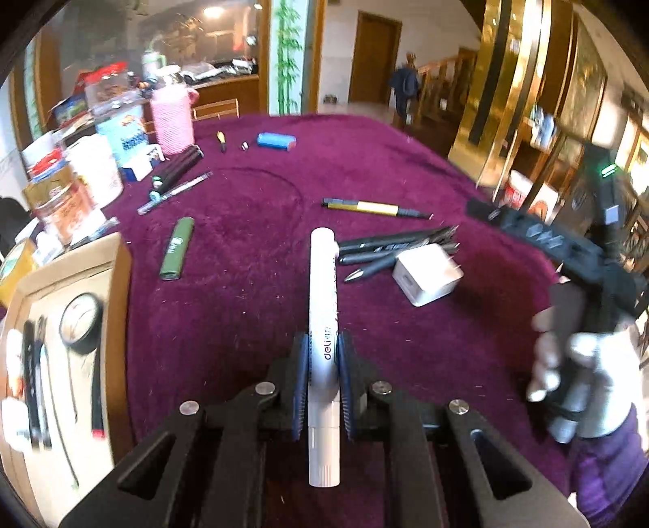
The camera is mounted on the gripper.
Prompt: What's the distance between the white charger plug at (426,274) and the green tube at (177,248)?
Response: 231 mm

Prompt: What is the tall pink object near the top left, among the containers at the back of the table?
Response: It is a pink textured container that looks like a cup or bottle.

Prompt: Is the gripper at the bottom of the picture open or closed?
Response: Closed on an object

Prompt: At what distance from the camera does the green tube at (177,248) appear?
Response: 213 mm

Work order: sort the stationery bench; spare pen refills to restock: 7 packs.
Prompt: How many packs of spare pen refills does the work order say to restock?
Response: The work order says to restock 7 packs of spare pen refills.

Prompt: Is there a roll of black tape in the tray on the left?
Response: Yes, a roll of black tape is in the tray.

